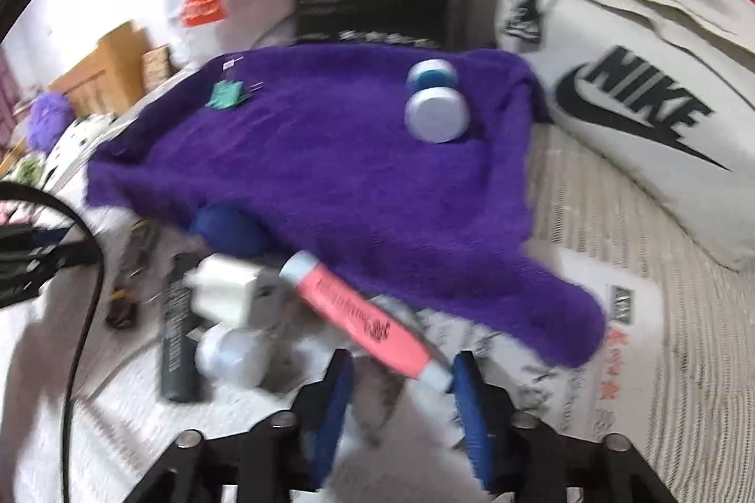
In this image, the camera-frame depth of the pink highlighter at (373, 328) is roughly 11.9cm.
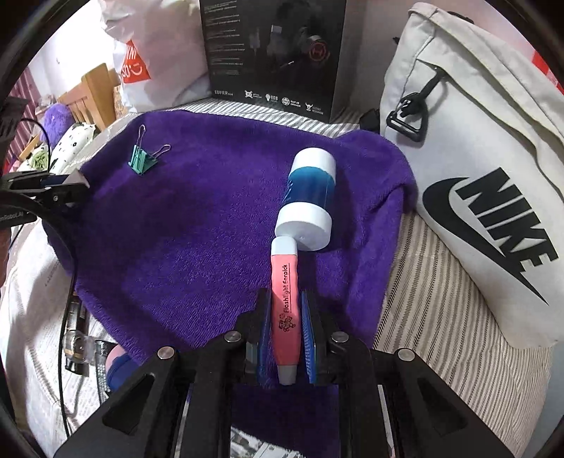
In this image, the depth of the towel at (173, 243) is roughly 15.2cm.
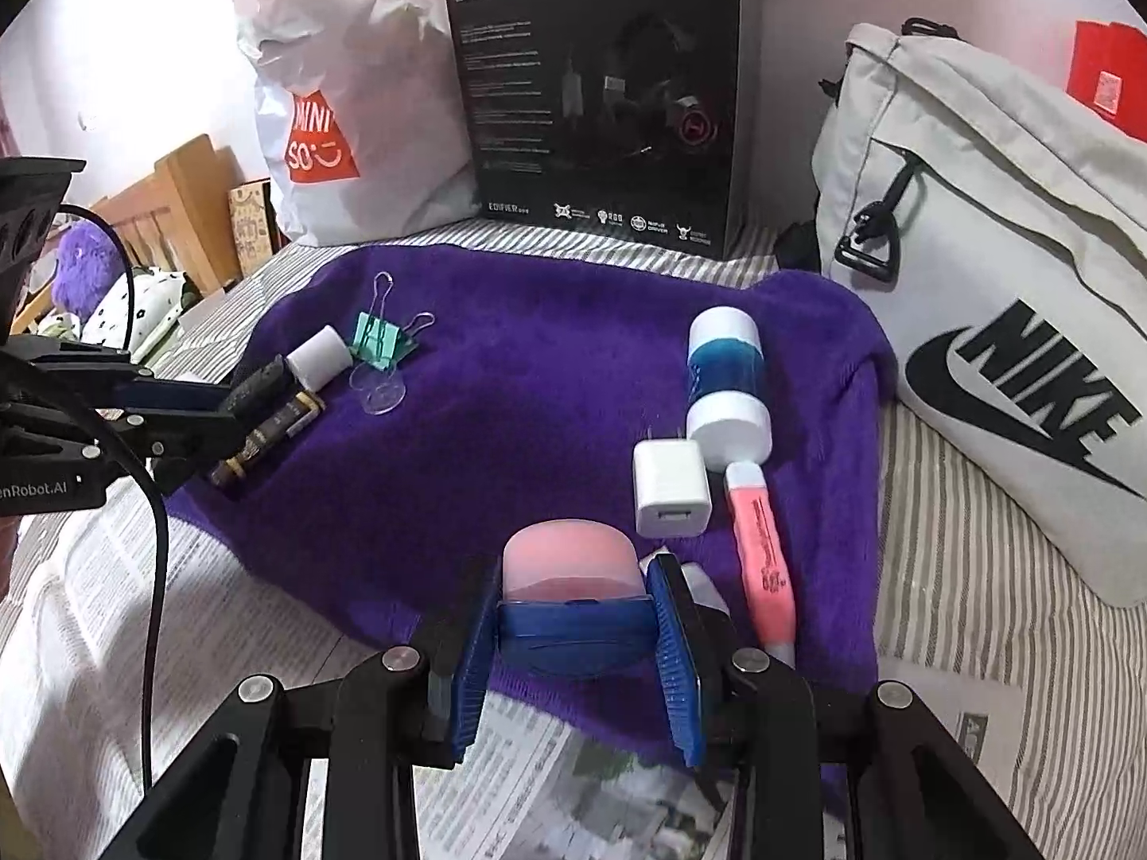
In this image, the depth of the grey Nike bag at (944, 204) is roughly 15.4cm.
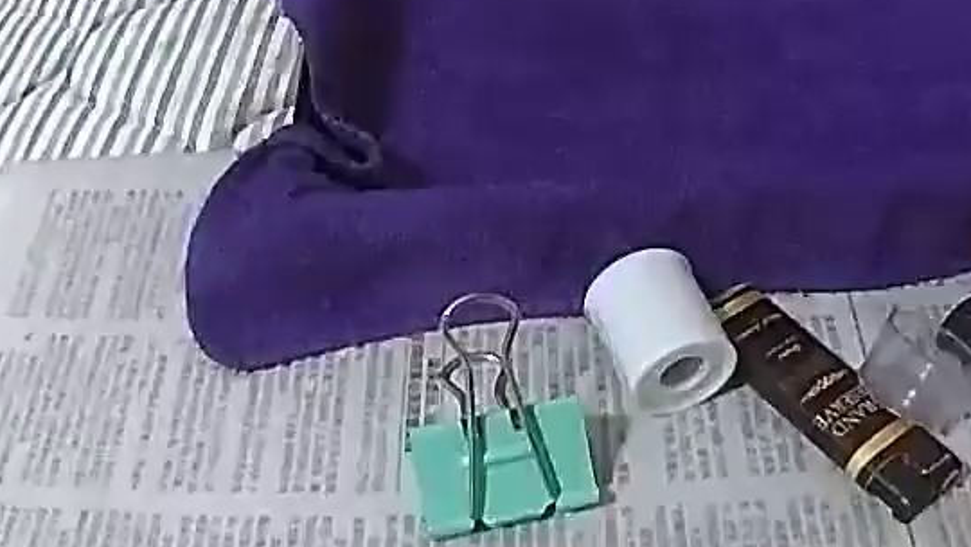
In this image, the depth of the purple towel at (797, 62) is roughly 37.1cm.
